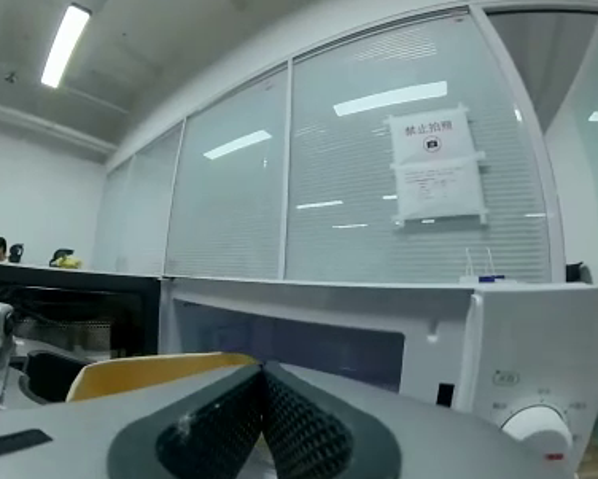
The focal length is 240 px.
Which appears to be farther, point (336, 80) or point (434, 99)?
point (336, 80)

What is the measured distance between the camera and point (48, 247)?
2105 mm

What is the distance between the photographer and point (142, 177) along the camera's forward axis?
2.070 metres

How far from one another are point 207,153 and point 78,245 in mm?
2562

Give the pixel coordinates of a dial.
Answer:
(535, 427)

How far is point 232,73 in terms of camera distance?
159.2 centimetres

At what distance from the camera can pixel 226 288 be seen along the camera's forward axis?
0.233m

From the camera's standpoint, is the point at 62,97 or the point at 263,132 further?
the point at 62,97

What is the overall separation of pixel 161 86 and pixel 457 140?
2.995 m

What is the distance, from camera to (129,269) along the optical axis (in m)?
1.905

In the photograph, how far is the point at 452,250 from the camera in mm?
802

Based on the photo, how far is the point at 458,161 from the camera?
2.706ft

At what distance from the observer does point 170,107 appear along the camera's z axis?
2013 mm

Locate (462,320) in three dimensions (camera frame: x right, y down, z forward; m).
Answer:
(0.102, 0.049, 0.134)

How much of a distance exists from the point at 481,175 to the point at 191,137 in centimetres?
186.8

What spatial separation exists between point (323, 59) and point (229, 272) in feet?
4.354

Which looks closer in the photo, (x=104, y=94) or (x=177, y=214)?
(x=177, y=214)

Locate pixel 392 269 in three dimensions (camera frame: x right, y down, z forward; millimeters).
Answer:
(351, 112, 890)
